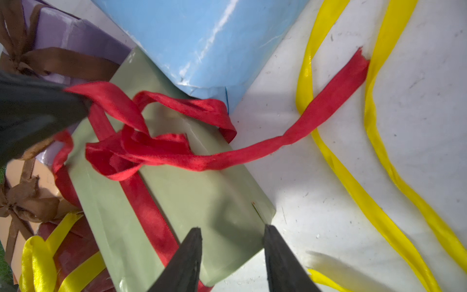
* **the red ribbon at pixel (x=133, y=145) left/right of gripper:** Left
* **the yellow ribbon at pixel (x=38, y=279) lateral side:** Left
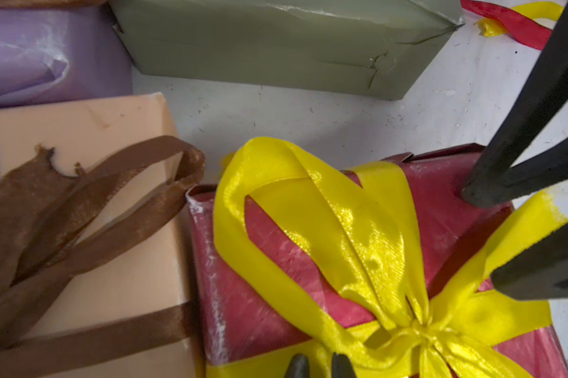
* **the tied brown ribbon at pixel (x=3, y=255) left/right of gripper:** Left
